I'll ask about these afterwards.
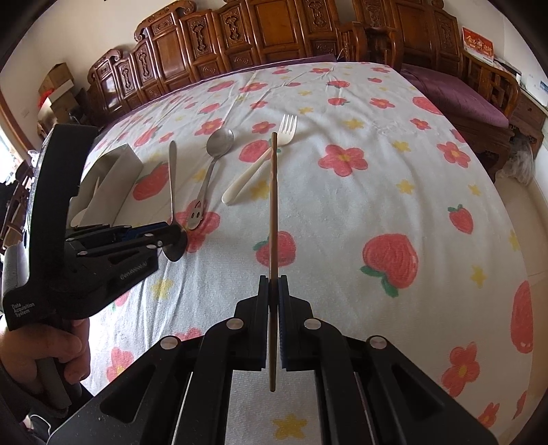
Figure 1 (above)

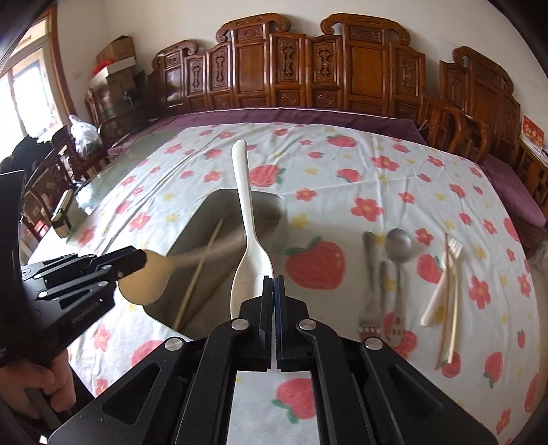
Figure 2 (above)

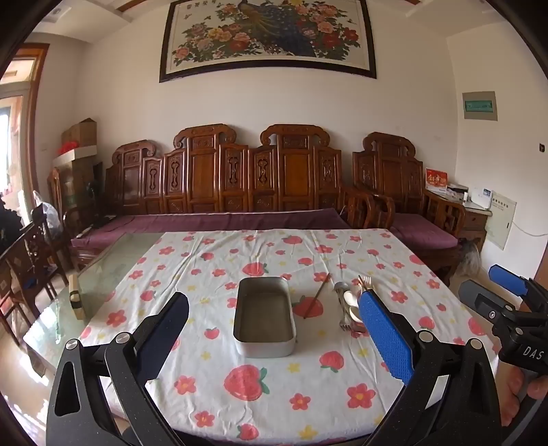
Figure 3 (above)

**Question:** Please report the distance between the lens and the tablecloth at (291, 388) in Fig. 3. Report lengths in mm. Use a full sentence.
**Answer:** The image puts the tablecloth at (291, 388) in Fig. 3 at a depth of 303 mm.

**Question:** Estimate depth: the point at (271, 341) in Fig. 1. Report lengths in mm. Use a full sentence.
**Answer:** The distance between the lens and the point at (271, 341) in Fig. 1 is 110 mm.

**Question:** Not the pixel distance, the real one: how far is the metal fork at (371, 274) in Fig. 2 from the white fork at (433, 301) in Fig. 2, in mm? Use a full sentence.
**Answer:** The Euclidean distance from the metal fork at (371, 274) in Fig. 2 to the white fork at (433, 301) in Fig. 2 measures 98 mm.

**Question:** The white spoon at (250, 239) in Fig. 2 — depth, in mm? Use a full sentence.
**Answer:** The camera is separated from the white spoon at (250, 239) in Fig. 2 by 143 mm.

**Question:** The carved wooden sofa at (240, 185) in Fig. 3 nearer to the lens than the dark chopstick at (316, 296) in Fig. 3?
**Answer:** Nope

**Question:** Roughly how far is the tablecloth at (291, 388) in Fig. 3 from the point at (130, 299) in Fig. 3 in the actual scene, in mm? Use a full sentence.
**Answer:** Measured in 3D, the distance from the tablecloth at (291, 388) in Fig. 3 to the point at (130, 299) in Fig. 3 is 498 mm.

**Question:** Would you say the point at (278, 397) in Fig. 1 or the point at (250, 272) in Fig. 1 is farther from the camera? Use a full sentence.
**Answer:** From the camera's viewpoint, the farther of the point at (278, 397) in Fig. 1 and the point at (250, 272) in Fig. 1 is the point at (250, 272) in Fig. 1.

